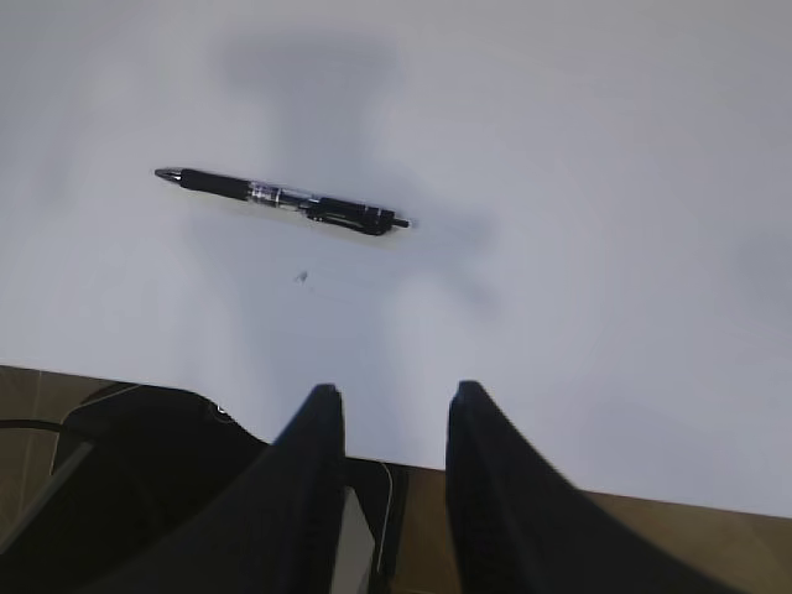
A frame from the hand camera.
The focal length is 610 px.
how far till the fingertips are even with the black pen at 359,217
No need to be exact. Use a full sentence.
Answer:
Ignoring sideways offset, the black pen at 359,217 is ahead of the fingertips along the gripper's axis by 9 in.
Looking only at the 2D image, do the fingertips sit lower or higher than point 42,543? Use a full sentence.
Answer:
In the 2D image, the fingertips appear higher than point 42,543.
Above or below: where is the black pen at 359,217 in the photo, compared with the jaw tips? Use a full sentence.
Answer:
In the photo, the black pen at 359,217 is above the jaw tips.
